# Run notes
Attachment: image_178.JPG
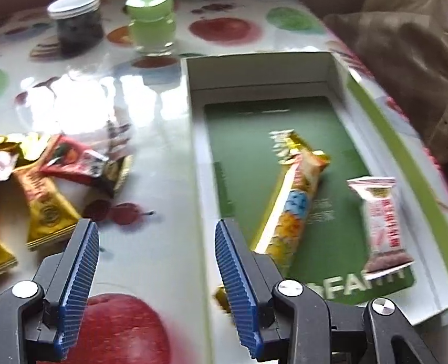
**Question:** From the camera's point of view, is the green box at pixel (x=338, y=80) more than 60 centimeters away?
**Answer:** No.

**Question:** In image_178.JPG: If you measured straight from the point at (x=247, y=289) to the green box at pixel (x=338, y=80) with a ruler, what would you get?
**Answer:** 25 centimeters.

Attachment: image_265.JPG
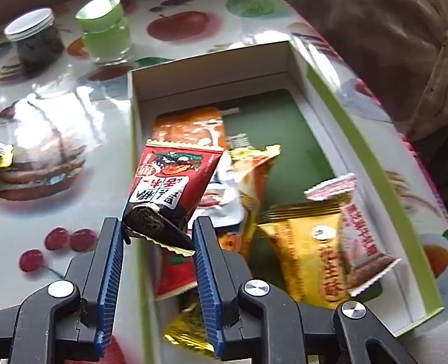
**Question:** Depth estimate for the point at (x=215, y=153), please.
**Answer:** 15 centimeters.

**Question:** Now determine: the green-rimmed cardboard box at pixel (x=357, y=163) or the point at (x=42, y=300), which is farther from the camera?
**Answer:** The green-rimmed cardboard box at pixel (x=357, y=163).

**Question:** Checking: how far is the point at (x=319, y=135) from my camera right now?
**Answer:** 24 centimeters.

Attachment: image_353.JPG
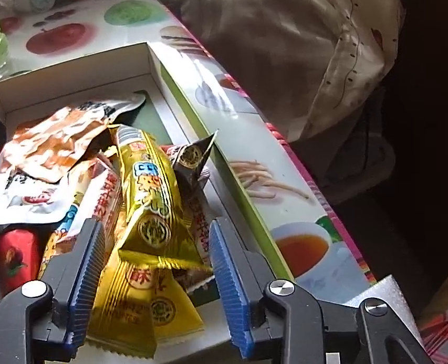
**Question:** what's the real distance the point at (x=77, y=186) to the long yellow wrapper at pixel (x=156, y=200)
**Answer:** 7 centimeters.

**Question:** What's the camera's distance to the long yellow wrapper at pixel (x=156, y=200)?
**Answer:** 14 centimeters.

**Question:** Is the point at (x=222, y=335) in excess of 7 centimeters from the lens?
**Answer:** Yes.

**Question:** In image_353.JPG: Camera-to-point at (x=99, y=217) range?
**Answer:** 15 centimeters.

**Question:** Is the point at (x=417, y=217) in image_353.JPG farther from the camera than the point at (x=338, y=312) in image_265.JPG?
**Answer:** Yes.

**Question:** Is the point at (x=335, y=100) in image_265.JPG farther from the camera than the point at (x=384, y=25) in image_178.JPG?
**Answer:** No.

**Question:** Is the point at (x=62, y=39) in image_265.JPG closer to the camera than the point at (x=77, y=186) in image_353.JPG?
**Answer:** No.

